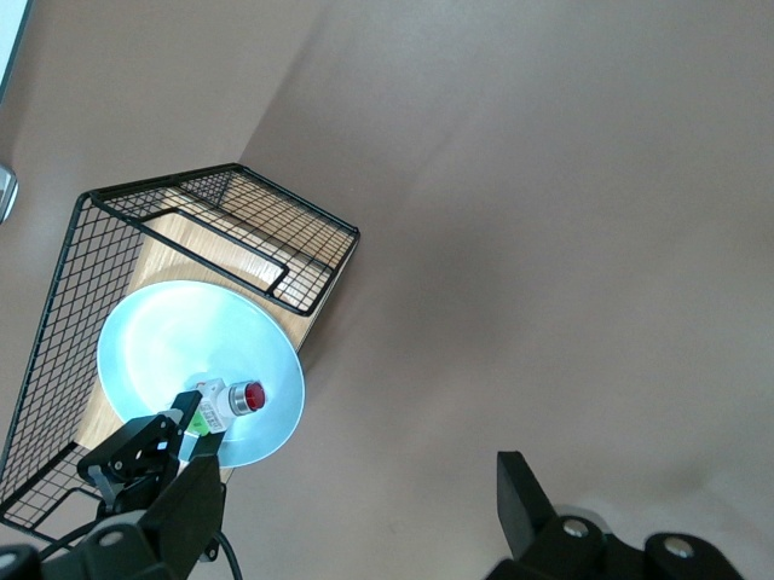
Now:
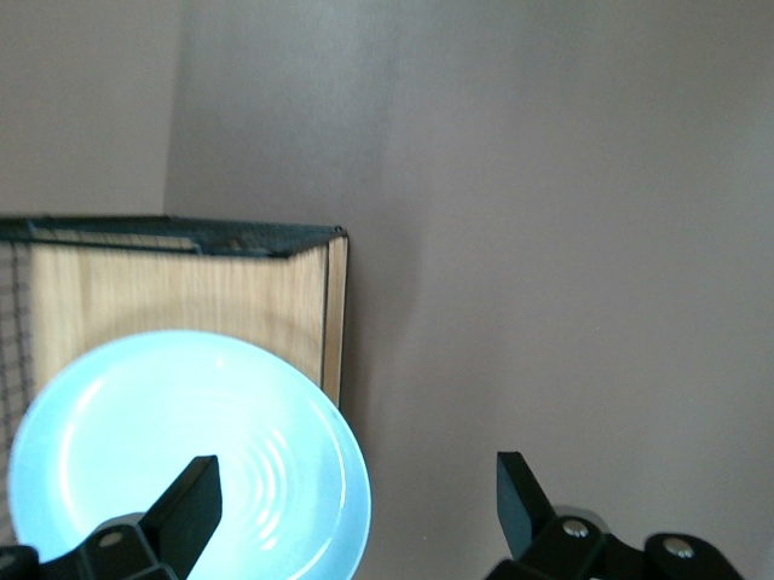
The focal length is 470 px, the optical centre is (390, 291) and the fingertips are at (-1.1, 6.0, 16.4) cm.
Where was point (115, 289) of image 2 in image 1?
[202, 244]
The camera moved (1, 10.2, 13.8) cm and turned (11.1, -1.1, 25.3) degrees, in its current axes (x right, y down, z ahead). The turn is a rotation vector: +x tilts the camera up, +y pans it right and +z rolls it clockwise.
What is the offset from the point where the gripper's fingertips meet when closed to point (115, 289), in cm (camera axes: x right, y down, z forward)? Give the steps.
Same point in image 1: (202, 244)
Lens distortion: small
Without the rotation = (202, 244) rotated by (-11.1, 1.1, -25.3) degrees = (227, 416)
Disparity in y = 416 - 289 = 127 px
Pixels from centre = 416 - 291 = 125 px
Depth = (focal length * move down - pixels from centre * move ahead) / disparity = (470 * 10.2 - 125 * 13.8) / 127 = (4794 - 1725) / 127 = 3069 / 127 = 24.2 cm
Right of the camera = (x - centre x) * depth / focal length = (115 - 390) * 24.2 / 470 = -14.2 cm
Down from the camera = (y - centre y) * depth / focal length = (289 - 291) * 24.2 / 470 = -0.1 cm
From the fingertips = (right, down, depth) - fingertips = (-14.2, -0.1, 24.2) - (-1.1, 6.0, 16.4) = (-13.1, -6.1, 7.8) cm
Would the fingertips close on that exact spot? no
